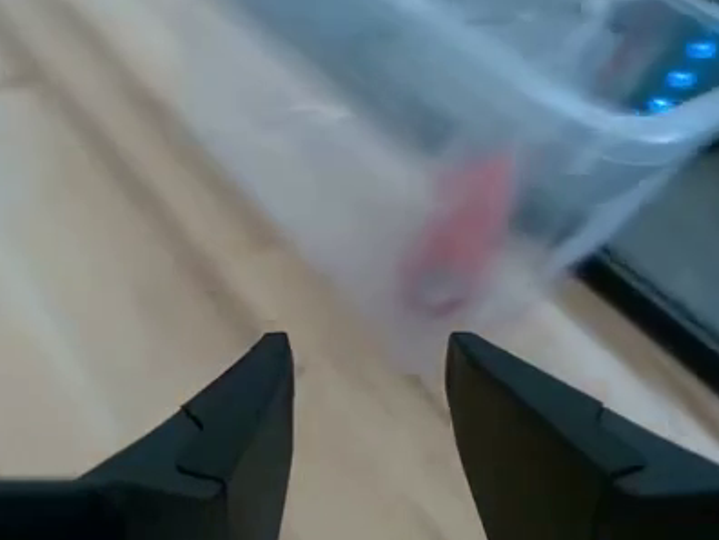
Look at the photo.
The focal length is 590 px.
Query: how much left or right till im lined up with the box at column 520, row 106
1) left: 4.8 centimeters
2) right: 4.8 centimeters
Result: 2)
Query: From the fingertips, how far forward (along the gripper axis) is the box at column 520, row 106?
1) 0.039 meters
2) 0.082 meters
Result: 2)
